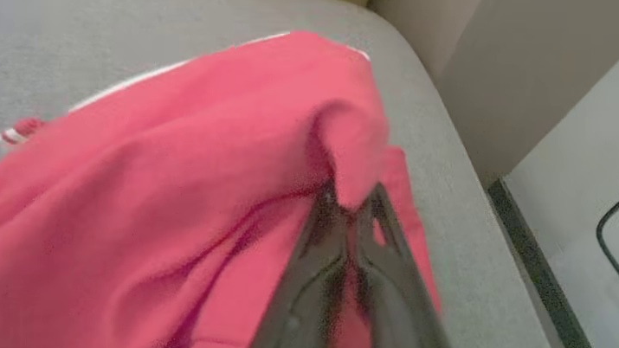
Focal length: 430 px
The distance between the camera and the spot at (x=394, y=51) comes out to 38.9 cm.
When the spot at (x=35, y=113) and the spot at (x=460, y=173) are compared by camera distance, the farther is the spot at (x=460, y=173).
The spot at (x=119, y=53) sits 29.9 cm from the camera.
Of the spot at (x=572, y=151) and the spot at (x=594, y=63), the lower depth value goes to the spot at (x=594, y=63).
Between the spot at (x=594, y=63) and the spot at (x=460, y=173), the distance is 30.7 cm.
Taking depth into account, the spot at (x=572, y=151) and the spot at (x=510, y=347) are 44.1 cm apart.
The spot at (x=510, y=347) appears at a camera distance of 21.6 cm.
